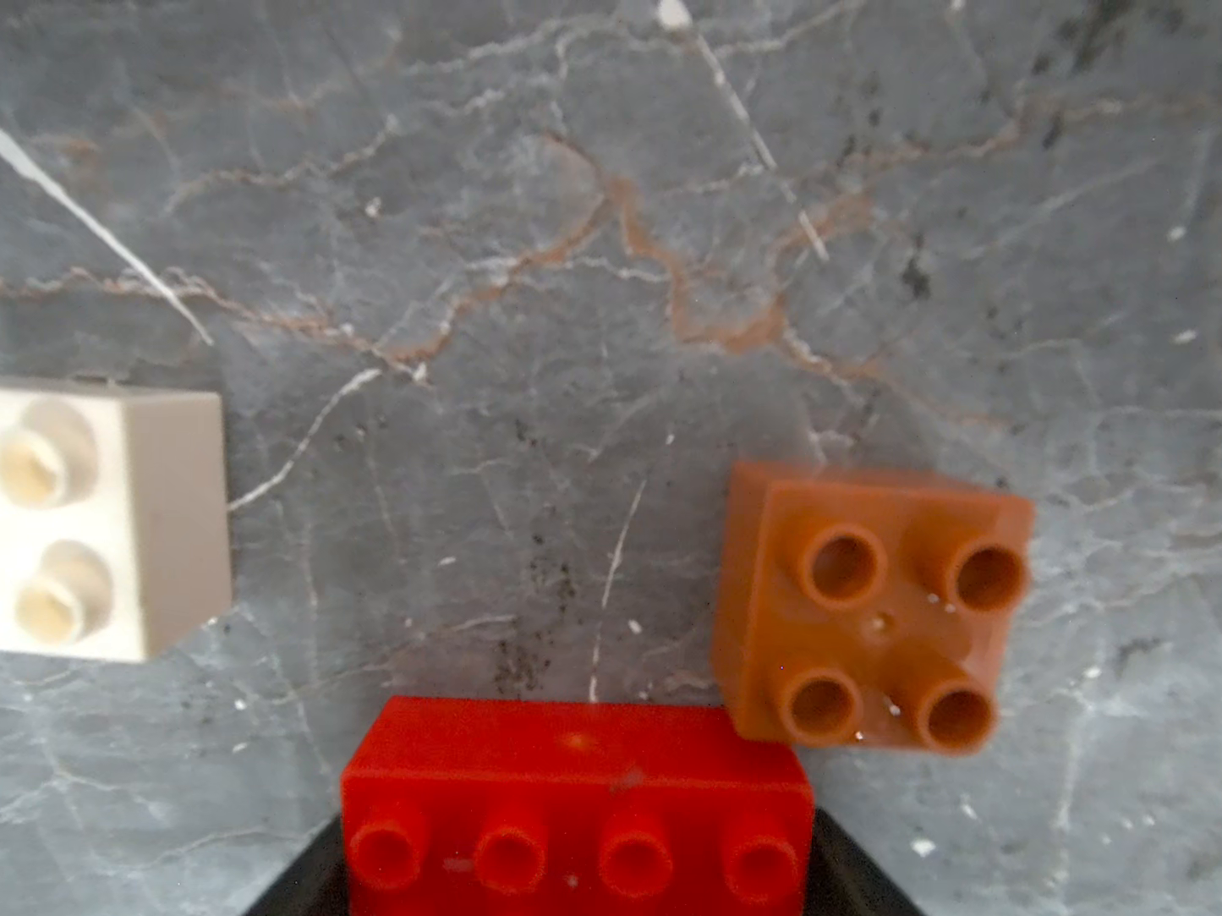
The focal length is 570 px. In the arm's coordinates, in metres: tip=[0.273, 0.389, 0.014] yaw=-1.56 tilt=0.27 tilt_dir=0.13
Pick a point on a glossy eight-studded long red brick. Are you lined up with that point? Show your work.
Glossy eight-studded long red brick: at (574, 867)
Where the gripper would land: (596, 833)
Gap right in the image ~ -0.003 m
Gap up in the image ~ 0.009 m, after correcting for the viewing angle (in raw pixels, the point is below the landing spot)
Image right, in the arm's axes = (cos(yaw), sin(yaw)) = (cos(-1.56), sin(-1.56)) = (0.011, -1.000)
Image up, in the arm's axes = (-sin(yaw), cos(yaw)) = (1.000, 0.011)
Move = gap right * image right + gap up * image up = -0.003 * (0.011, -1.000) + 0.009 * (1.000, 0.011) = (0.009, 0.003) m
Target = tip + move = (0.273, 0.389) + (0.009, 0.003) = (0.282, 0.392) m
Distance to move = sqrt(0.009**2 + 0.003**2) = 0.009 m
Lined up (within 0.02 m)? 0.009 < 0.02, so yes
